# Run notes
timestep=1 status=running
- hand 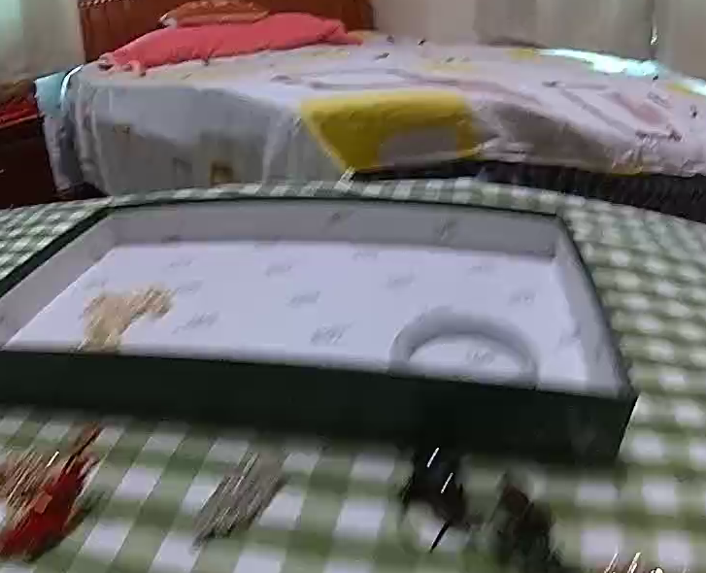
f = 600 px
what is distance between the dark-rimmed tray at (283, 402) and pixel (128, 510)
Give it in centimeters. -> 7.3 centimetres
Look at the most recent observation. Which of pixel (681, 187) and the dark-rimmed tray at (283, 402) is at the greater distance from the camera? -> Pixel (681, 187)
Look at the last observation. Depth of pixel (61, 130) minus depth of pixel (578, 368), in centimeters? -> 201.1 centimetres
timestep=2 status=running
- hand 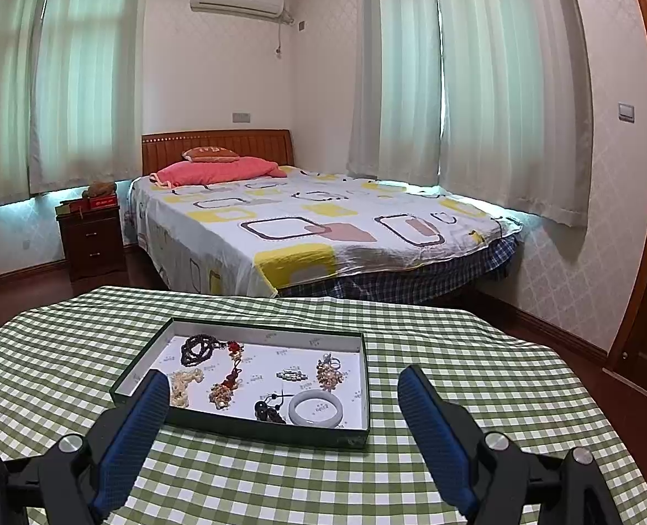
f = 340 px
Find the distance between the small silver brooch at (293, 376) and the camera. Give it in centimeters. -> 47.2 centimetres
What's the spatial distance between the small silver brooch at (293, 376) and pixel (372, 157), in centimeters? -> 201.2 centimetres
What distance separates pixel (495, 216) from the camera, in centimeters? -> 159.5 centimetres
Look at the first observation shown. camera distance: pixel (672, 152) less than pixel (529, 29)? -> Yes
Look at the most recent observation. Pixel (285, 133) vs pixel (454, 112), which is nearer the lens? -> Pixel (454, 112)
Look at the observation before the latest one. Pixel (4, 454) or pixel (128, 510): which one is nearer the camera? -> Pixel (128, 510)
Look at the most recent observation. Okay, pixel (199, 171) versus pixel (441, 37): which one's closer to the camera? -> Pixel (441, 37)
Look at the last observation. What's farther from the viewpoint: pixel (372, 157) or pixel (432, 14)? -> Pixel (372, 157)
